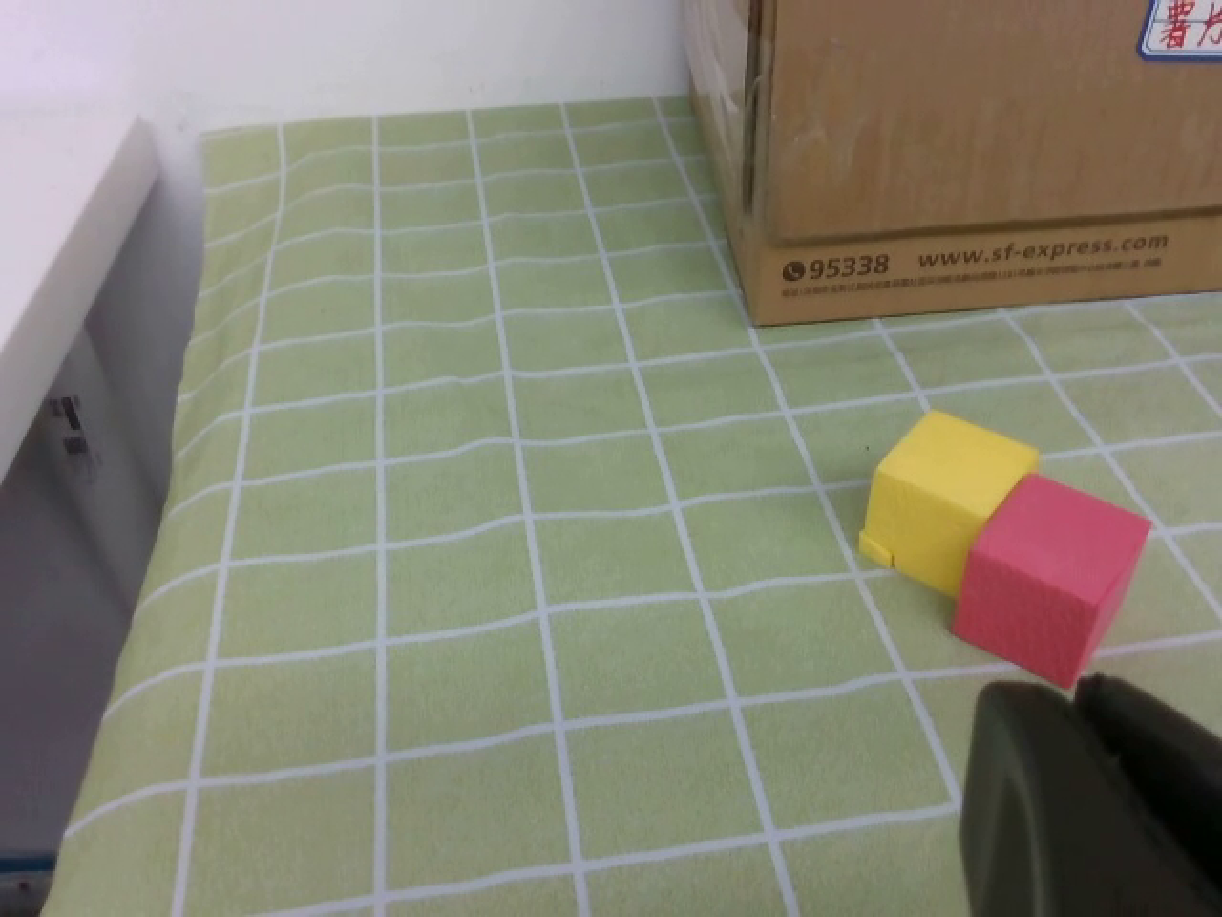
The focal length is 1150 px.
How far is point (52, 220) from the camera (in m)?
0.510
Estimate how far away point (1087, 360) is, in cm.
42.5
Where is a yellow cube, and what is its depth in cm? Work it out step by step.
Pixel: (948, 476)
Edge pixels: (895, 567), (981, 429)
Size in the image = sqrt((981 - 895)^2 + (567 - 429)^2) = 163 px
Physical size: about 4.8 cm
Depth = focal length * physical size / size in the image = 1150 * 4.8 / 163 = 33.9 cm
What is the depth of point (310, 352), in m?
0.447
